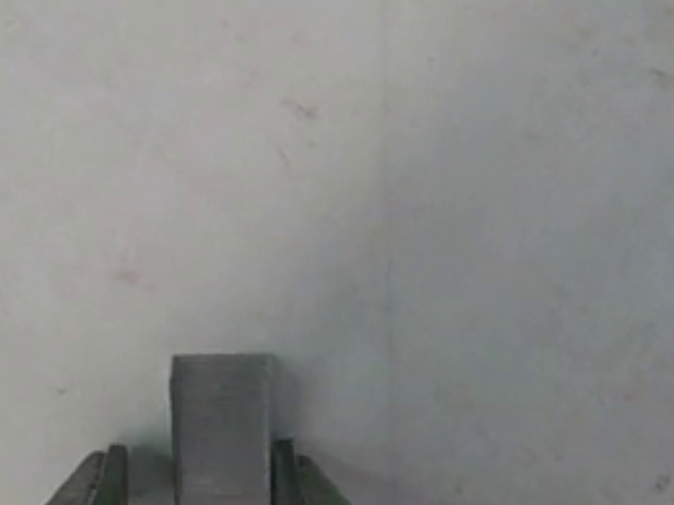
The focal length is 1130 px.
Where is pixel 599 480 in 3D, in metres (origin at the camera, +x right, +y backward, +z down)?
(0.035, -0.153, 0.031)

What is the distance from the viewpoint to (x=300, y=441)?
148mm

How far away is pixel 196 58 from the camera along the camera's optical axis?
0.410ft

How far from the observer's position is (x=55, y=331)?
138 mm

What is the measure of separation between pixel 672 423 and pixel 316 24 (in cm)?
7.0

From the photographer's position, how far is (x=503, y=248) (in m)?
0.14

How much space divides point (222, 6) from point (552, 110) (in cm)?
3.9

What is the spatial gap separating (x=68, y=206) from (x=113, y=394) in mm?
27

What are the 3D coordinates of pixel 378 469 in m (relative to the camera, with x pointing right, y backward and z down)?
(0.005, -0.151, 0.029)

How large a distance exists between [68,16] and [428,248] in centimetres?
4.9

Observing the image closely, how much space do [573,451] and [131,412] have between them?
5.9 centimetres

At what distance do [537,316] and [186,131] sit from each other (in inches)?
1.92

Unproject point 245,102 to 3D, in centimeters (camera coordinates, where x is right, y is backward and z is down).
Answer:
(-1.1, -12.8, -1.7)

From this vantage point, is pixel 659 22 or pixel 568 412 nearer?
pixel 659 22

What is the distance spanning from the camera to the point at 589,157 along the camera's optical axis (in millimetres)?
134

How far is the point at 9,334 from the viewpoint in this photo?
138mm

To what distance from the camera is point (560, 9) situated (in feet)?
0.41

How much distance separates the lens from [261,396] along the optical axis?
143 millimetres

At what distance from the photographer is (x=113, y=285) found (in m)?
0.14
